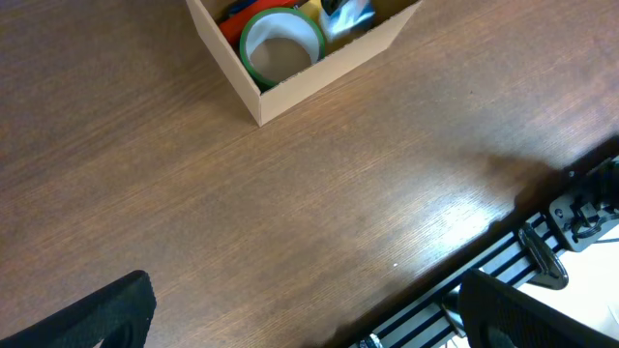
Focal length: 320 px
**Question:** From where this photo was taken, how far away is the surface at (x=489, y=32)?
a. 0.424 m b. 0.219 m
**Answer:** a

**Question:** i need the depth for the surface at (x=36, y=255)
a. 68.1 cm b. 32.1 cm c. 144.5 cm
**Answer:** b

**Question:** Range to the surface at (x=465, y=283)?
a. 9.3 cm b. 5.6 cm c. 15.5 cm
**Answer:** a

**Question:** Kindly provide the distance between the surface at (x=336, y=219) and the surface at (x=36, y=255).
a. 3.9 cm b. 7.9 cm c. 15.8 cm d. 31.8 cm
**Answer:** d

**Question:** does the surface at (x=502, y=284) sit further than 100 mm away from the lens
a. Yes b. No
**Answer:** b

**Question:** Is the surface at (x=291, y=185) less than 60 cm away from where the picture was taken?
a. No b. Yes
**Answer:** b

